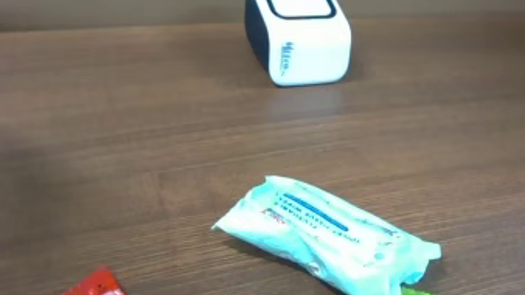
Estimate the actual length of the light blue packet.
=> 12 cm
